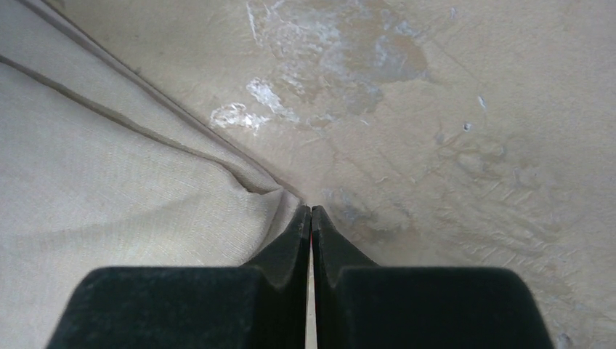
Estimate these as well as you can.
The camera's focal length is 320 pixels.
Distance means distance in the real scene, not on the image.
> how far between pixel 179,86 and pixel 338,92
Round it.
About 9 cm.
> Find the distance between pixel 258,19 and pixel 32,222. Round it.
About 18 cm.
> What distance separates pixel 179,86 from the camera? Round it.
About 18 cm.
> Can you tell how far pixel 338,92 is from the camera? Round it.
About 16 cm.
> Pixel 107,84: more than 9 cm from the lens or not? Return a boolean.
True
> Tell me if pixel 284,179 is nearer to the camera than 40 cm. Return a boolean.
True
